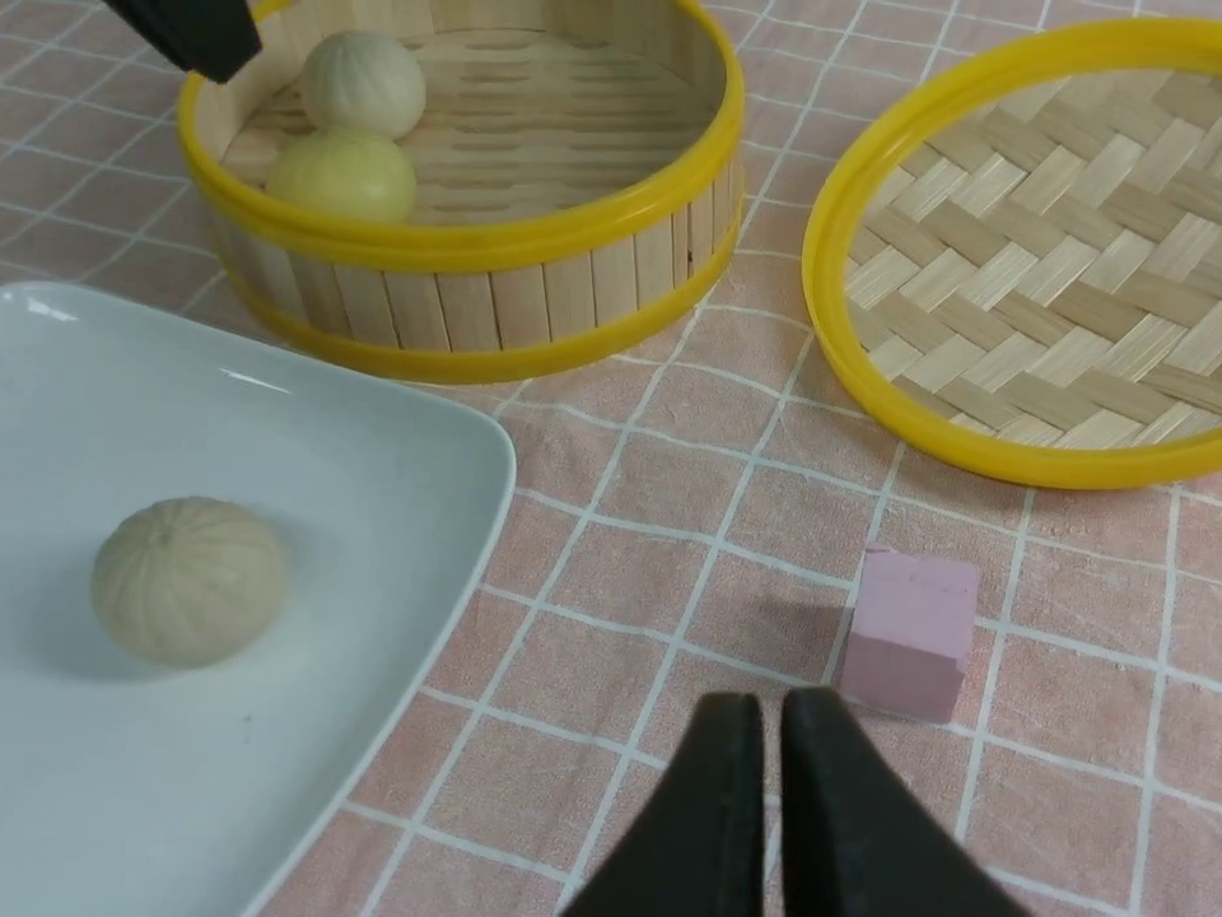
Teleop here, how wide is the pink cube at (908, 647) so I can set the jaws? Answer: 3.3 centimetres
